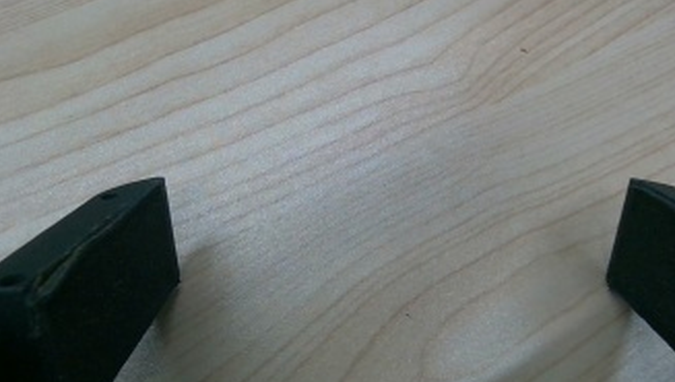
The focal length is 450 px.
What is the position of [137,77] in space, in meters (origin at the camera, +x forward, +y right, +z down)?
(0.119, -0.052, -0.030)

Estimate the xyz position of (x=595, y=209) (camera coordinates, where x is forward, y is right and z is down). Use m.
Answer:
(0.099, 0.059, 0.004)

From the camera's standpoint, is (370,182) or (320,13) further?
(320,13)

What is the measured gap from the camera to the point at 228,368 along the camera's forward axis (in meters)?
0.089

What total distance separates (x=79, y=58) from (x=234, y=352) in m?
0.090

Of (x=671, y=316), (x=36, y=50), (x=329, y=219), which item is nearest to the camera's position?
(x=671, y=316)

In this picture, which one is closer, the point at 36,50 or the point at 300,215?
the point at 300,215

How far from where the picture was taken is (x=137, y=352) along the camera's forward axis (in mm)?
91

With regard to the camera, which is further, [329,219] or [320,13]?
[320,13]

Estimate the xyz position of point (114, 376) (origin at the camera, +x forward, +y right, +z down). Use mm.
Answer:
(69, -34, 28)

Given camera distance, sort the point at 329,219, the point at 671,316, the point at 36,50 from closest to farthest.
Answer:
1. the point at 671,316
2. the point at 329,219
3. the point at 36,50

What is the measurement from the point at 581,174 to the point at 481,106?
0.029 metres

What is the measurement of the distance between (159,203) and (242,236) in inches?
0.92

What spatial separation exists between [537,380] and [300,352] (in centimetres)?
4.7

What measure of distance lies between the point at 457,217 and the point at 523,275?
0.019 m

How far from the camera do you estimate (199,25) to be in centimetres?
12.6

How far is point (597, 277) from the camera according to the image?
9.3cm

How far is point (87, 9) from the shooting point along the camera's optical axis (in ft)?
0.427

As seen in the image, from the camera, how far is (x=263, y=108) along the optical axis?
114 millimetres

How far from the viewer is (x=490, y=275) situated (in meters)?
0.094

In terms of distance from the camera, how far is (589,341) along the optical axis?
0.088m

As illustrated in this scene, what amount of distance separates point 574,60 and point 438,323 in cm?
8.0

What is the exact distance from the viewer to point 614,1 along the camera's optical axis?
0.411 ft
